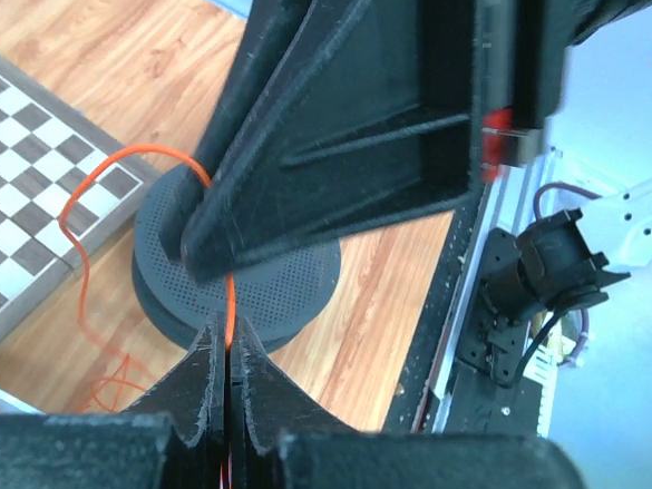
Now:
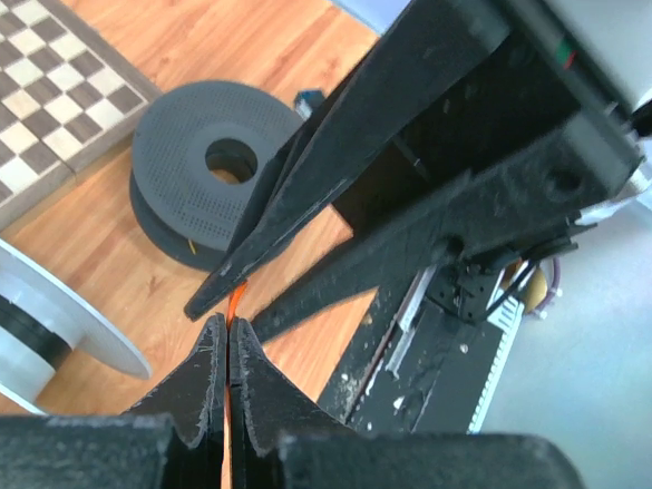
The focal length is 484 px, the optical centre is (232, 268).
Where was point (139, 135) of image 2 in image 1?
[140, 220]
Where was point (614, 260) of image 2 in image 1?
[638, 292]
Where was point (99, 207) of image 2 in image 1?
[102, 302]
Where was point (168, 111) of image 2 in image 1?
[169, 191]
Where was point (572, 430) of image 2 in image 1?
[633, 488]
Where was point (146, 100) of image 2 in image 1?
[142, 181]
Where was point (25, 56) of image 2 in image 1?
[8, 147]
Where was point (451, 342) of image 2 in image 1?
[491, 406]
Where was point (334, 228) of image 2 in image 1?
[352, 295]
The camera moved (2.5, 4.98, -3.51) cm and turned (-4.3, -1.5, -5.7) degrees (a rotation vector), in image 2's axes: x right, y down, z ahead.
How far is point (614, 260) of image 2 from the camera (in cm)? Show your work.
Match in image 1: (638, 292)
Lens distortion: small
With the camera's turn undone = (638, 292) rotated by (4.3, 1.5, 5.7) degrees = (656, 297)
Disparity in x = 656 − 614 = 42 px
Pixels from centre = 656 − 232 = 424 px
Depth = (focal length × move right − pixels from centre × move ahead) / disparity = (484 × 2.5 − 424 × (-3.51)) / 42 = (1210 − (-1488.24)) / 42 = 2698.24 / 42 = 64.2 cm
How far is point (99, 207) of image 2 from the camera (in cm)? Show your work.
Match in image 1: (102, 302)
Lens distortion: small
With the camera's turn undone = (102, 302) rotated by (4.3, 1.5, 5.7) degrees = (115, 253)
Disparity in y = 253 − 207 = 46 px
Pixels from centre = 253 − 268 = -15 px
Depth = (focal length × move down − pixels from centre × move ahead) / disparity = (484 × 4.98 − (-15) × (-3.51)) / 46 = (2410.32 − 52.65) / 46 = 2357.67 / 46 = 51.3 cm
